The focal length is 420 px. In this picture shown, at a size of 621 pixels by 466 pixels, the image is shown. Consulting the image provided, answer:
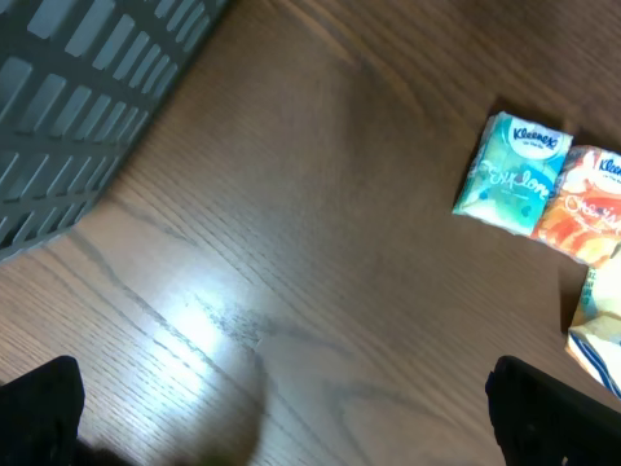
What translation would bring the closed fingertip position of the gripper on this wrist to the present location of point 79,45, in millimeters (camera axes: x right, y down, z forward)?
(-86, -110, 69)

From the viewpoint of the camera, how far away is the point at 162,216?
32.0cm

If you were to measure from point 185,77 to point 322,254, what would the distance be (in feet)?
0.56

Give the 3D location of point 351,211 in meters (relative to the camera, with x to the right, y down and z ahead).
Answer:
(0.030, -0.016, 0.324)

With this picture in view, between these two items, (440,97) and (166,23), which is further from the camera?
(440,97)

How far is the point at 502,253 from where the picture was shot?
0.33 m

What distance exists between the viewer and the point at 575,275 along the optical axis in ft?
1.10

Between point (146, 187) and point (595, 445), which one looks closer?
point (595, 445)

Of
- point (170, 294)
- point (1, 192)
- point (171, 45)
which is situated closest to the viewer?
point (1, 192)

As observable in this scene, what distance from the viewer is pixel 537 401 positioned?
0.264 ft

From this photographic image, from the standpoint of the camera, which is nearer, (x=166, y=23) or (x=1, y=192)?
(x=1, y=192)

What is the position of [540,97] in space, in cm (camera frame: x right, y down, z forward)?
(16.8, -9.9, 31.9)

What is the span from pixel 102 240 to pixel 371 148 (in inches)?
8.69

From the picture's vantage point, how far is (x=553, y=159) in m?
0.29

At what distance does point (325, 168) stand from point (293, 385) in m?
0.17

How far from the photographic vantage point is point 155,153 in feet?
1.03

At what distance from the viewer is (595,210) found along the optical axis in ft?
0.98

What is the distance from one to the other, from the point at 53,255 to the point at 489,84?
0.36 metres

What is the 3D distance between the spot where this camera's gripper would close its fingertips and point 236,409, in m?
0.28

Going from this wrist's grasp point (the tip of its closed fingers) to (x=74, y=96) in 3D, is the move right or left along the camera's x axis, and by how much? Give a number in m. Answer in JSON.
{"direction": "left", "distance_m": 0.101}

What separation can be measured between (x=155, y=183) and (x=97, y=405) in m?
0.19

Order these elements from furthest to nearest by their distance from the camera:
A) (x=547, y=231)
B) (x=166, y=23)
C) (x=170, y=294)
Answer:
1. (x=170, y=294)
2. (x=547, y=231)
3. (x=166, y=23)

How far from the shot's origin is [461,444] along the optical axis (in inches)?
13.75

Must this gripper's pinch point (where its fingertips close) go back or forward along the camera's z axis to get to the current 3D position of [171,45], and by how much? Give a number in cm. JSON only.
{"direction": "forward", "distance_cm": 15.6}

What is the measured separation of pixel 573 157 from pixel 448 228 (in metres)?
0.09

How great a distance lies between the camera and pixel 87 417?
336mm

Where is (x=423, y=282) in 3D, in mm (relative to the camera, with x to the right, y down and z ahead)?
(87, 39, 332)
